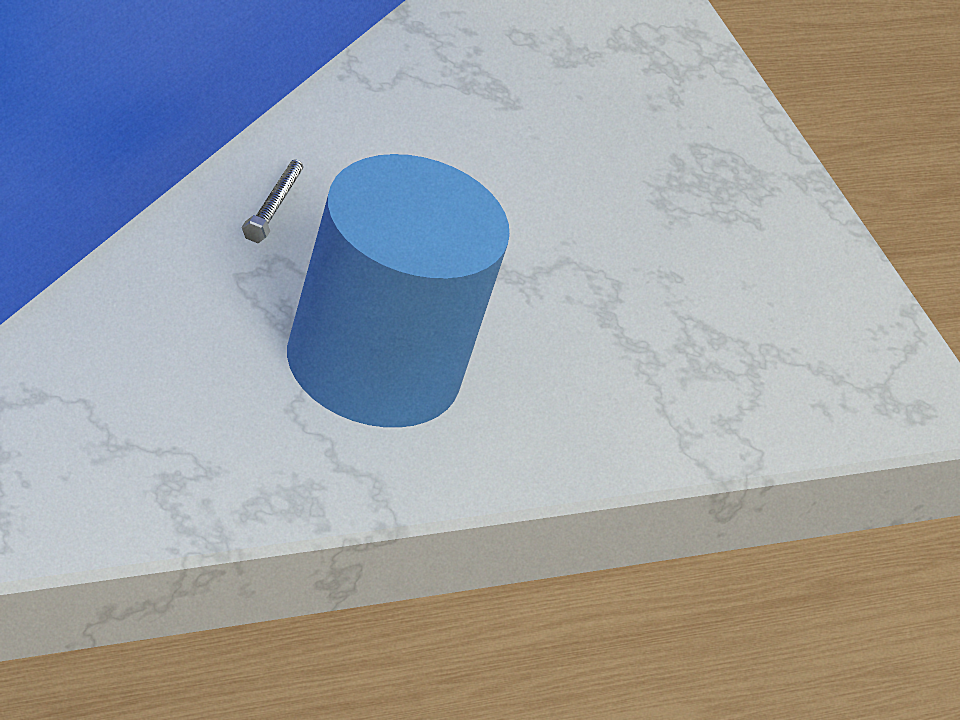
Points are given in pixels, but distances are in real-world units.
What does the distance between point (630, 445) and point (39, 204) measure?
162 mm

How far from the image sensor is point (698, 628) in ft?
5.329

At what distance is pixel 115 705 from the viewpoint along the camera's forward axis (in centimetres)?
148.2

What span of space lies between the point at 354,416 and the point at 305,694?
82.2cm

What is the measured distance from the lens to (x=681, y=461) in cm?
73.5

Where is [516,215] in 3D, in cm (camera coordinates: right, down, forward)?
(1.0, -4.0, 79.1)

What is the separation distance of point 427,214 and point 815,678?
37.94 inches

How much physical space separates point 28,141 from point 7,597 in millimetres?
106

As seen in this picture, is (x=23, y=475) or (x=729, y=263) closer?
(x=23, y=475)

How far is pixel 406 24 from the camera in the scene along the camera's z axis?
33.21 inches

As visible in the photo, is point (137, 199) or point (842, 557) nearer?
point (137, 199)

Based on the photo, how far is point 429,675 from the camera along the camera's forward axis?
1549 millimetres

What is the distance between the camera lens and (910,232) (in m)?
1.944

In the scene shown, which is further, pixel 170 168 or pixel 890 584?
pixel 890 584

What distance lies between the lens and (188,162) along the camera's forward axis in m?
0.762

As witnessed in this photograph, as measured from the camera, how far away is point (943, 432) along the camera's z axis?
2.521ft

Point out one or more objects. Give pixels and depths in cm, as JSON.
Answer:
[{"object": "bolt", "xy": [271, 204], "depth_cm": 76.2}]

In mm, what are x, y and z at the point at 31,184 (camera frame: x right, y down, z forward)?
(-106, -42, 680)
